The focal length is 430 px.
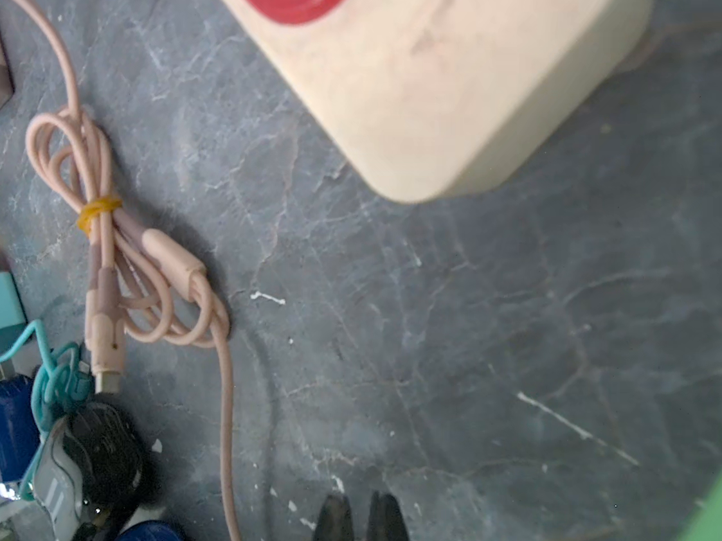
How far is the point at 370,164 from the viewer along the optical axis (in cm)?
7.0

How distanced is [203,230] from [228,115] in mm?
38

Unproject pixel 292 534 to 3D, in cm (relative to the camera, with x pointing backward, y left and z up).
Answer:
(-15.4, 2.4, -8.8)

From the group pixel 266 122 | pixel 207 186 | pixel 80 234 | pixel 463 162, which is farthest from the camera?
pixel 80 234

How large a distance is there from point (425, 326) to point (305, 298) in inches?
1.52

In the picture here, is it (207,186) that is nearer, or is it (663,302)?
(663,302)

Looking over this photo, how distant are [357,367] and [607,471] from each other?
0.062 m

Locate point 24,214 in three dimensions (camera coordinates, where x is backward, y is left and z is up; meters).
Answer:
(-0.239, 0.187, 0.029)

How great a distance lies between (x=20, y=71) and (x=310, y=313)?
7.70 inches

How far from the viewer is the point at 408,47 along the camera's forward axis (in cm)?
6.2

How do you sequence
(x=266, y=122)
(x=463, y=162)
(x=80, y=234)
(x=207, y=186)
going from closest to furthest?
(x=463, y=162)
(x=266, y=122)
(x=207, y=186)
(x=80, y=234)

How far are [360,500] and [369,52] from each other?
0.377ft

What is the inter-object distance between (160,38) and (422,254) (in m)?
0.110

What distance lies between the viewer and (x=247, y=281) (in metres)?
0.139

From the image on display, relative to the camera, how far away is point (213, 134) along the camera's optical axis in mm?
134

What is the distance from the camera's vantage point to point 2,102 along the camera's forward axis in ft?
0.705

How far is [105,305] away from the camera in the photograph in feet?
0.451

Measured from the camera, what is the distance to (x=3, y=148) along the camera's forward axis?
23.7 centimetres

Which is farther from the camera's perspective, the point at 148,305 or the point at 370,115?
the point at 148,305

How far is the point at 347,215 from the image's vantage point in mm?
111

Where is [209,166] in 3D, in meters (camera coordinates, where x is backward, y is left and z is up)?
(-0.138, 0.049, 0.031)

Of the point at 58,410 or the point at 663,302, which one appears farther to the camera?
the point at 58,410

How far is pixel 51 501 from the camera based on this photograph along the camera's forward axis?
0.675ft
